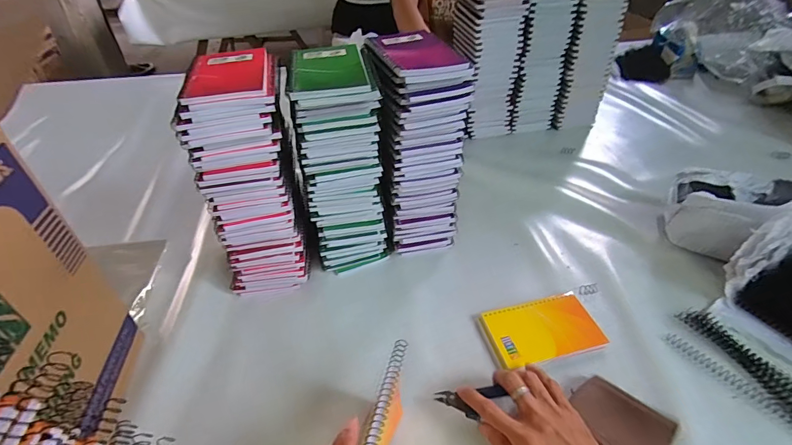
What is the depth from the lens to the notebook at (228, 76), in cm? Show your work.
Edges: (183, 84), (268, 73)
Physical span across the view ≈ 9.2 cm
Span in the image = √((268 − 183)² + (84 − 73)²) = 86 px
Focal length ≈ 400 px
Distance = focal length × physical span / span in the image = 400 × 9.2 / 86 = 42.8 cm
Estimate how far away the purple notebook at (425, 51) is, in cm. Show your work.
Edges: (367, 44), (471, 72)
Physical span across the view ≈ 12.7 cm
Span in the image = √((471 − 367)² + (72 − 44)²) = 108 px
Distance = focal length × physical span / span in the image = 400 × 12.7 / 108 = 47.0 cm
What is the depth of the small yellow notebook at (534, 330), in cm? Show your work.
Edges: (487, 343), (593, 318)
Physical span across the view ≈ 13.3 cm
Span in the image = √((593 − 487)² + (343 − 318)²) = 109 px
Distance = focal length × physical span / span in the image = 400 × 13.3 / 109 = 48.8 cm
